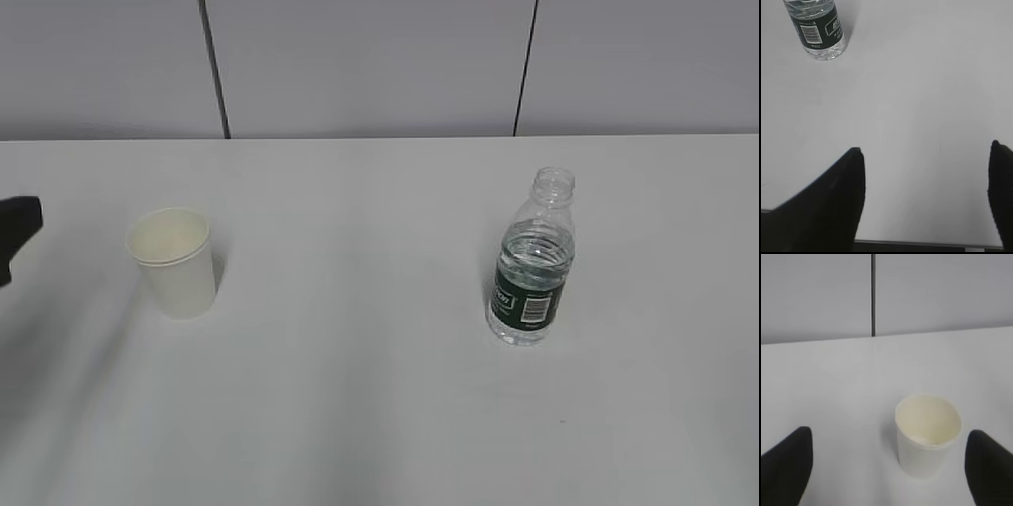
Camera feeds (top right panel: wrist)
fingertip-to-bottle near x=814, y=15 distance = 0.317 meters
